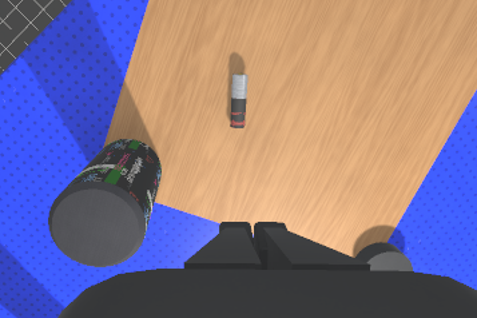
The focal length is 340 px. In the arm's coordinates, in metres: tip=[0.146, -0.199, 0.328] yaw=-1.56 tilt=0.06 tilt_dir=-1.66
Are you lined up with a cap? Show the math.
Cap: at (385, 258)
Where the gripper would land: (215, 114)
Offset right in the picture ≈ 0.183 m
Offset up in the picture ≈ -0.156 m
Picture right, in the arm's axes = (cos(yaw), sin(yaw)) = (cos(-1.56), sin(-1.56)) = (0.011, -1.000)
Picture up, in the arm's axes = (-sin(yaw), cos(yaw)) = (1.000, 0.011)
Move = offset right * picture right + offset up * picture up = 0.183 * (0.011, -1.000) + (-0.156) * (1.000, 0.011) = (-0.154, -0.185) m
New position = tip + move = (0.146, -0.199) + (-0.154, -0.185) = (-0.008, -0.384) m
Distance to move = sqrt((-0.154)^2 + (-0.185)^2) = 0.241 m
Lined up (within 0.02 m)? 0.241 >= 0.02, so no
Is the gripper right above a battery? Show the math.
Battery: at (238, 100)
Where the gripper would land: (215, 114)
Offset right in the picture ≈ 0.021 m
Offset up in the picture ≈ 0.015 m
Picture right, in the arm's axes = (cos(yaw), sin(yaw)) = (cos(-1.56), sin(-1.56)) = (0.011, -1.000)
Picture up, in the arm's axes = (-sin(yaw), cos(yaw)) = (1.000, 0.011)
Move = offset right * picture right + offset up * picture up = 0.021 * (0.011, -1.000) + 0.015 * (1.000, 0.011) = (0.015, -0.021) m
New position = tip + move = (0.146, -0.199) + (0.015, -0.021) = (0.161, -0.220) m
Distance to move = sqrt(0.015^2 + (-0.021)^2) = 0.026 m
Lined up (within 0.02 m)? 0.026 >= 0.02, so no
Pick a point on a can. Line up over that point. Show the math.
Can: at (107, 205)
Where the gripper would land: (215, 114)
Offset right in the picture ≈ -0.077 m
Offset up in the picture ≈ -0.038 m
Picture right, in the arm's axes = (cos(yaw), sin(yaw)) = (cos(-1.56), sin(-1.56)) = (0.011, -1.000)
Picture up, in the arm's axes = (-sin(yaw), cos(yaw)) = (1.000, 0.011)
Move = offset right * picture right + offset up * picture up = -0.077 * (0.011, -1.000) + (-0.038) * (1.000, 0.011) = (-0.039, 0.077) m
New position = tip + move = (0.146, -0.199) + (-0.039, 0.077) = (0.107, -0.122) m
Distance to move = sqrt((-0.039)^2 + 0.077^2) = 0.086 m
Lined up to begin with (within 0.02 m)? 0.086 >= 0.02, so no
